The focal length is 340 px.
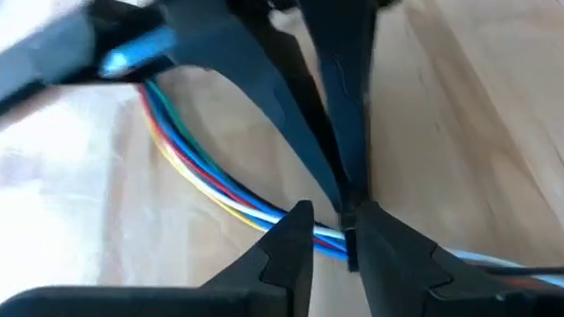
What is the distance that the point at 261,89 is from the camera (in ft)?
0.385

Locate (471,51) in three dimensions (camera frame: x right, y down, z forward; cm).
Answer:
(8.4, -4.8, 14.8)

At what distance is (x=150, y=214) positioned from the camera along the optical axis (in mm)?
161

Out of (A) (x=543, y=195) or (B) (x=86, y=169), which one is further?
(B) (x=86, y=169)

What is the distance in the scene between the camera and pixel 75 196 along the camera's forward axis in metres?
0.179

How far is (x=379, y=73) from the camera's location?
0.515 feet

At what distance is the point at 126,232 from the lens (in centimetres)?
16.0

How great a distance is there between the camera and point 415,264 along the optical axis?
64 millimetres

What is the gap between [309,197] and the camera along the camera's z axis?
0.463 feet

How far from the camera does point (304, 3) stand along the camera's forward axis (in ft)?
0.328

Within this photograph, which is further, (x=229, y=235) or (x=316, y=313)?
(x=229, y=235)

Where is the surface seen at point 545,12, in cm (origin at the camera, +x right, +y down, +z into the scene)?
(11.8, -6.5, 14.5)

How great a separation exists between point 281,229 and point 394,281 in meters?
0.028

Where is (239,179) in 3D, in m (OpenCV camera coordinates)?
(-0.019, 0.009, 0.155)

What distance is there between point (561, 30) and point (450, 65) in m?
0.048

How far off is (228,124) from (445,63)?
105 millimetres

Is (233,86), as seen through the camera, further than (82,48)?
Yes

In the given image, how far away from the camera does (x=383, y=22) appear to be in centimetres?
17.0

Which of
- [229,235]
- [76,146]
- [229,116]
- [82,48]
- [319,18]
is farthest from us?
[76,146]

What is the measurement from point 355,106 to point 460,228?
5.8 cm

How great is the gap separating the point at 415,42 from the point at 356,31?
0.073 meters

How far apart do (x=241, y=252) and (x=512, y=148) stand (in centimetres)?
11.3

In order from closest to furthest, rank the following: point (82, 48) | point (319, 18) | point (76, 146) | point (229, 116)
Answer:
1. point (319, 18)
2. point (82, 48)
3. point (229, 116)
4. point (76, 146)
